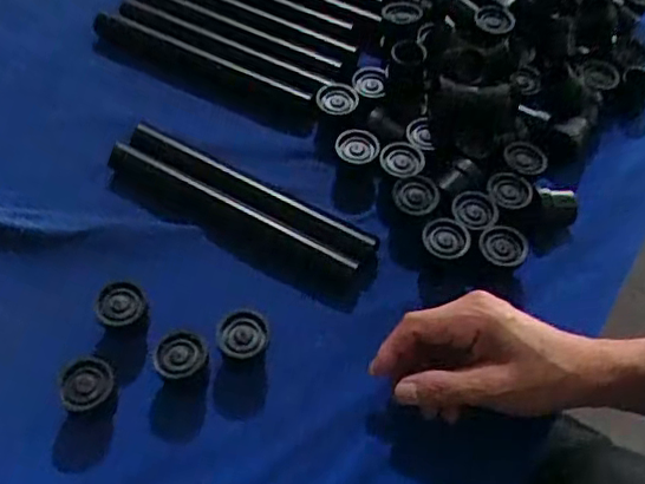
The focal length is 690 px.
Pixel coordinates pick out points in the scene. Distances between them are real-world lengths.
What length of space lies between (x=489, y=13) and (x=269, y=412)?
0.40 m

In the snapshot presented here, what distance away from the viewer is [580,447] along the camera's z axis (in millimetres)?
569

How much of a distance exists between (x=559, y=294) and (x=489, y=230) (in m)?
0.08

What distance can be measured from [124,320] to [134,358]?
0.093ft

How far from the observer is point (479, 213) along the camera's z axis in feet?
1.75

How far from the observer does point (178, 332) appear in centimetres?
45.6

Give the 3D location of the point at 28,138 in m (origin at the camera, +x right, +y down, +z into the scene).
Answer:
(-0.237, -0.083, 0.559)

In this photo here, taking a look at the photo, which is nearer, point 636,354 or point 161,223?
point 636,354

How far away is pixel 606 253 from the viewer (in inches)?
21.79

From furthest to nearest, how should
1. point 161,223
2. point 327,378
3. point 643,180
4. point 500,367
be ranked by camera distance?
1. point 643,180
2. point 161,223
3. point 327,378
4. point 500,367

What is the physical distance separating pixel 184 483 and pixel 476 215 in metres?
0.28

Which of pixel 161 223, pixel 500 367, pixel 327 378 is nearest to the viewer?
pixel 500 367

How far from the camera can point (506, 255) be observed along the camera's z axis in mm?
515

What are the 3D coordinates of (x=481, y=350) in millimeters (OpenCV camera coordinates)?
(98, 67, 429)

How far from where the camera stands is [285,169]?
0.58 metres

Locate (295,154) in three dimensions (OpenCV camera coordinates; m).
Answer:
(-0.023, -0.075, 0.592)

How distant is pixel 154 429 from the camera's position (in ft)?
1.45

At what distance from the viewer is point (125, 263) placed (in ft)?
1.65

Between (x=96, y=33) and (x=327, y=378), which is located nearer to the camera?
(x=327, y=378)

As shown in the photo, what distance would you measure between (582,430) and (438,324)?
8.81 inches

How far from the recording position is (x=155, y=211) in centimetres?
54.5

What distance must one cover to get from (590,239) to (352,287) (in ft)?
0.64
